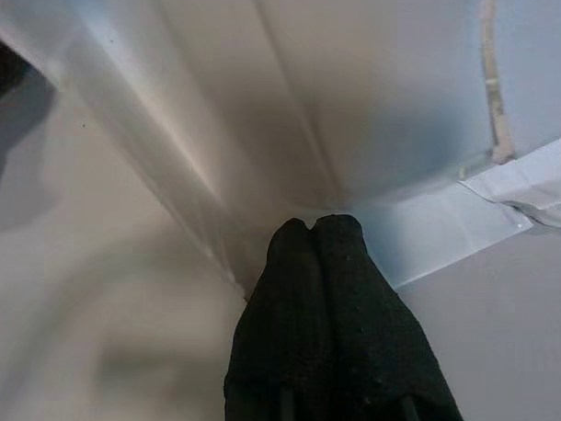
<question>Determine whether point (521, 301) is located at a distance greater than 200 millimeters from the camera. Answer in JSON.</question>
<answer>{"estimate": false}</answer>
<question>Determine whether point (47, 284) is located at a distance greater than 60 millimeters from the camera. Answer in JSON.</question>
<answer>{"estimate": true}</answer>
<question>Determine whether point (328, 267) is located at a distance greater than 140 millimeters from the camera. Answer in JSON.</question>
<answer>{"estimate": false}</answer>
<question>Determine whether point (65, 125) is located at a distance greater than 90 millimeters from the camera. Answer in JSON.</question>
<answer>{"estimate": true}</answer>
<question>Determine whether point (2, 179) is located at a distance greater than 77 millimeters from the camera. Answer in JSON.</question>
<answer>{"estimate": true}</answer>
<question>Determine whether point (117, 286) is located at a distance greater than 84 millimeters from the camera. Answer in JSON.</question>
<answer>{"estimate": true}</answer>
